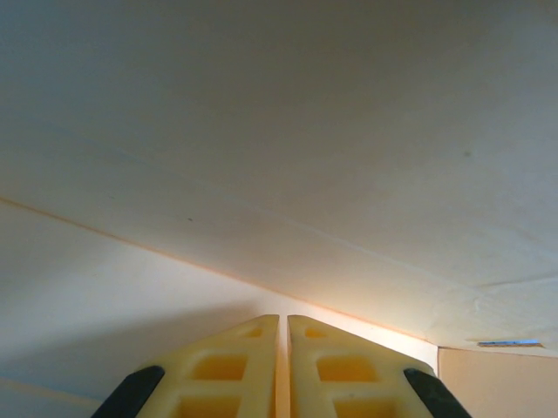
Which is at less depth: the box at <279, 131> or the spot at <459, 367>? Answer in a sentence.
Checking the box at <279, 131> against the spot at <459, 367>, the one with less depth is the box at <279, 131>.

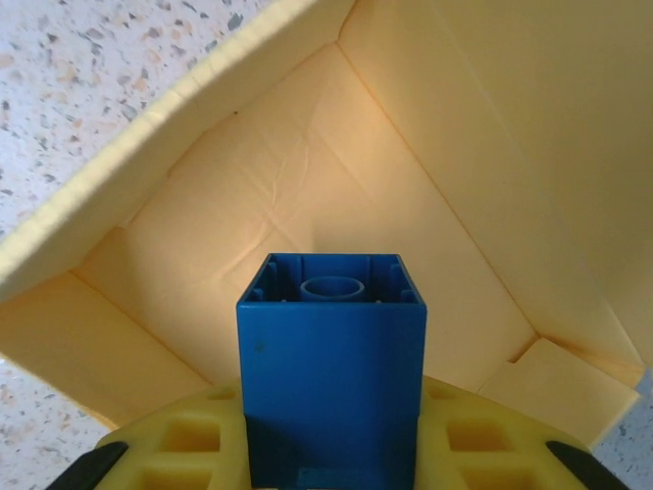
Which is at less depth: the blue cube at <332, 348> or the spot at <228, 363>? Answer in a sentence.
Checking the blue cube at <332, 348> against the spot at <228, 363>, the one with less depth is the blue cube at <332, 348>.

